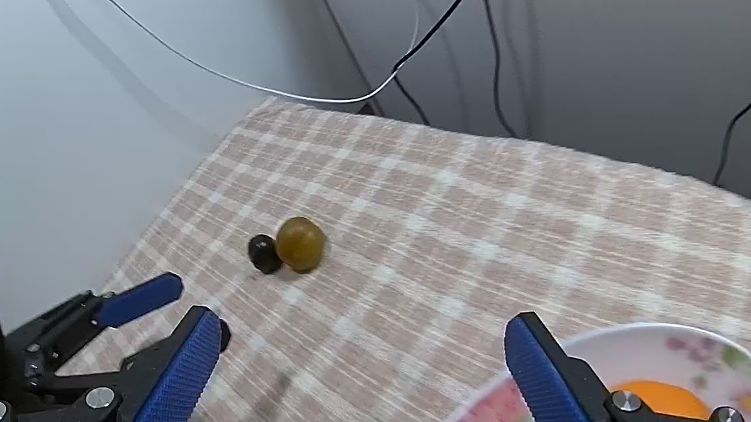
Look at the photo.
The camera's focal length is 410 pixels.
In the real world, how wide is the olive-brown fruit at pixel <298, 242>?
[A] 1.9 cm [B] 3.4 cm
B
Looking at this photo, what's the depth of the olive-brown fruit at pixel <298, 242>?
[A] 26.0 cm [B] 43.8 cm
A
